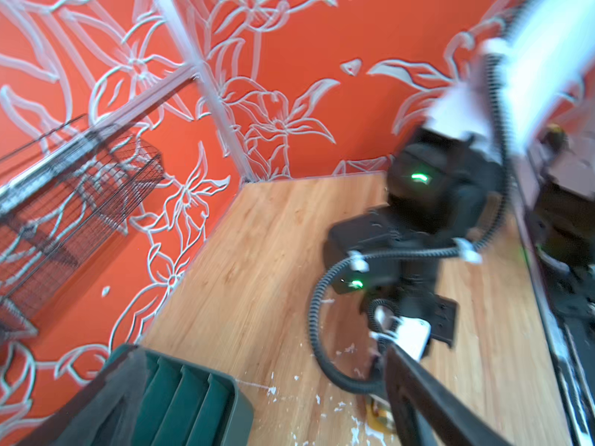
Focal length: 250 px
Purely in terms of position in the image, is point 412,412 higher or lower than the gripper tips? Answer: lower
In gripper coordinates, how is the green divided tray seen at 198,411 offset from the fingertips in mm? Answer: left 100 mm, then down 357 mm, then forward 168 mm
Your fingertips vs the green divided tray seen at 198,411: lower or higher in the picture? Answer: higher
